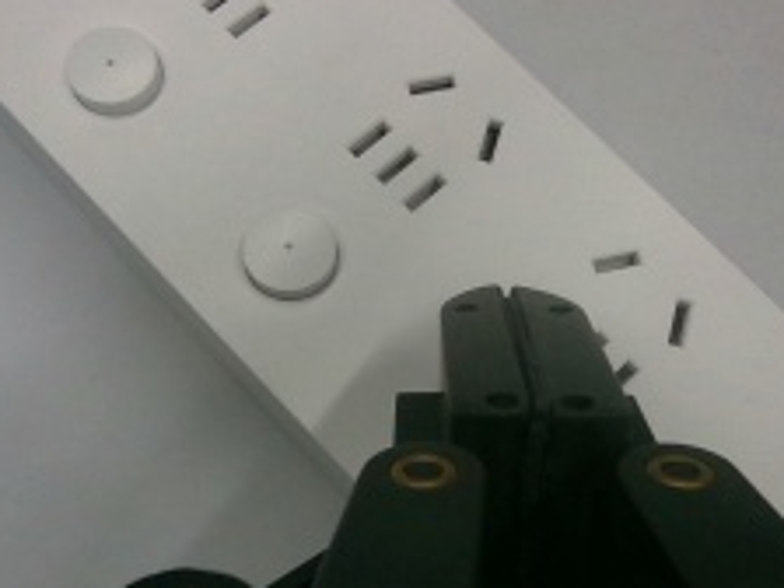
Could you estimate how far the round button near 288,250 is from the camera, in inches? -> 4.5 in.
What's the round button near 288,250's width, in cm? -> Something like 1.4 cm.
